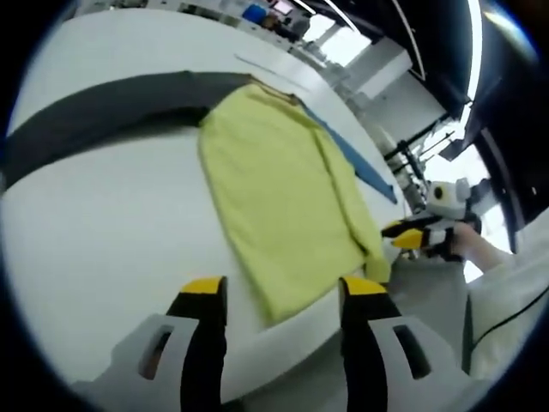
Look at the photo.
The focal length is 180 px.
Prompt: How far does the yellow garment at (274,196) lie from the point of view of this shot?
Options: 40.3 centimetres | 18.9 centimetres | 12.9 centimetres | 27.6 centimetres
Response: 18.9 centimetres

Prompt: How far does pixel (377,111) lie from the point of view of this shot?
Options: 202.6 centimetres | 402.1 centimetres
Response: 402.1 centimetres

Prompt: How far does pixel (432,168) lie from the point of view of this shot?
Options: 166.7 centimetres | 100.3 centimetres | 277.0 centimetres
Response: 277.0 centimetres

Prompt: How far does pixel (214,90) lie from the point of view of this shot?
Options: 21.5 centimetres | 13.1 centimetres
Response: 21.5 centimetres

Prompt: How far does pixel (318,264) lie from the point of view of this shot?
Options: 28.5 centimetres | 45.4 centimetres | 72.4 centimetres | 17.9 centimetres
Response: 17.9 centimetres

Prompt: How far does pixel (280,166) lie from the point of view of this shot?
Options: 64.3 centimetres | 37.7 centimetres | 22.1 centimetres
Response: 22.1 centimetres

